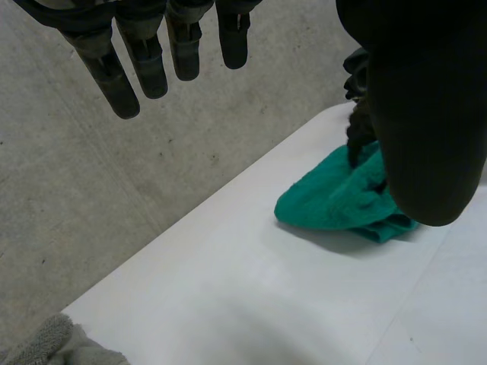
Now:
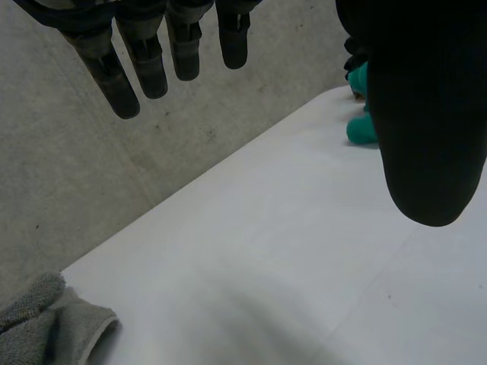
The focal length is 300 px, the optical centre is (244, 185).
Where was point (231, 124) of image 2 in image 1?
[234, 147]
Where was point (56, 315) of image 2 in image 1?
[65, 361]
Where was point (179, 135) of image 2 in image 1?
[183, 161]
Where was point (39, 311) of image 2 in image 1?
[47, 359]
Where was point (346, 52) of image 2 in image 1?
[345, 72]
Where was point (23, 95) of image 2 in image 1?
[28, 131]
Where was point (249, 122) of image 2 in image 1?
[252, 143]
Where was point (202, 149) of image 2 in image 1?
[206, 173]
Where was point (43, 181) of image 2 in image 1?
[49, 215]
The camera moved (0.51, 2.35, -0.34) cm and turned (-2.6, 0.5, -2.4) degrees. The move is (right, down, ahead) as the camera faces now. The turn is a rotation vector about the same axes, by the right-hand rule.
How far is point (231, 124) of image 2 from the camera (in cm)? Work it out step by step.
Match in image 1: (234, 147)
Lens distortion: small
With the camera's turn undone = (234, 147) rotated by (2.6, -0.5, 2.4) degrees = (233, 133)
Disparity in y = 133 - 124 = 9 px, too small to triangulate
Depth by eye ~ 78.8 cm
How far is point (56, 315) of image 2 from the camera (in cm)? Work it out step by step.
Match in image 1: (65, 361)
Lens distortion: small
With the camera's turn undone = (65, 361) rotated by (2.6, -0.5, 2.4) degrees = (59, 337)
Disparity in y = 337 - 315 = 22 px
Pixels from centre = 337 - 185 = 152 px
Depth = (focal length * move down - pixels from centre * move ahead) / disparity = (300 * 2.35 - 152 * (-0.34)) / 22 = (705 - (-51.68)) / 22 = 756.68 / 22 = 34.4 cm
